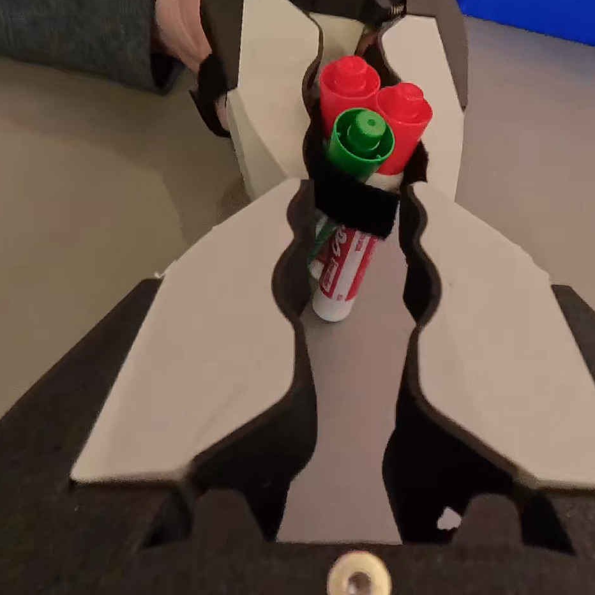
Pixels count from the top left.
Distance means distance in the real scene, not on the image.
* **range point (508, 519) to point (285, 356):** 3.7 centimeters.
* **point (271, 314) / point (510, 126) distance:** 31.0 centimeters.
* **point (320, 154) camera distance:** 15.1 centimeters.
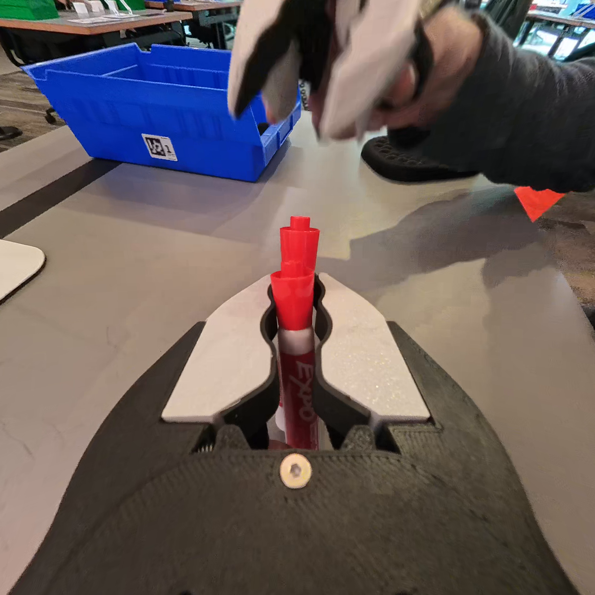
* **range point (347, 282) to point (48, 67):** 45.4 centimeters.
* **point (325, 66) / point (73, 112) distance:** 36.0 centimeters.
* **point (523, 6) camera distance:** 196.7 centimeters.
